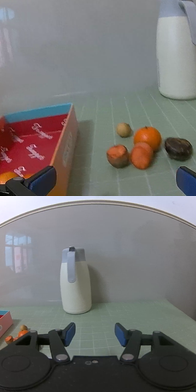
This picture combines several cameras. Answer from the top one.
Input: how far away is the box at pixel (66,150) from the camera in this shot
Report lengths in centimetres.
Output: It's roughly 25.5 centimetres from the lens.
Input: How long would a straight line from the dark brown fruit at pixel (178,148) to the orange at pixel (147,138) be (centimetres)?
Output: 4.9 centimetres or so.
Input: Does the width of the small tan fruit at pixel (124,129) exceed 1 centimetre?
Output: Yes.
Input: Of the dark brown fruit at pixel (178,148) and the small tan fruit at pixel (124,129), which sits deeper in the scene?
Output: Probably the small tan fruit.
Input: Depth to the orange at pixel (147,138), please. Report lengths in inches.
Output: 10.5 inches.
